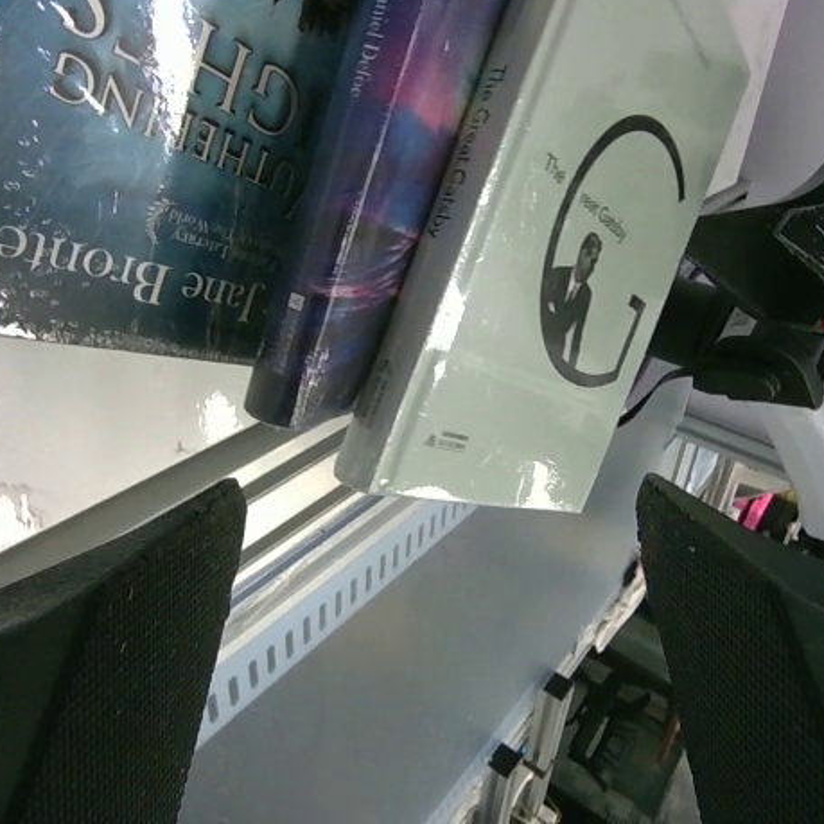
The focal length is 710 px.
Operator: Along the gripper's pointing direction, how far is the fingertip plane from the dark blue book seen at (429,15)?
1. 17 centimetres 2. 10 centimetres
Robot: 2.
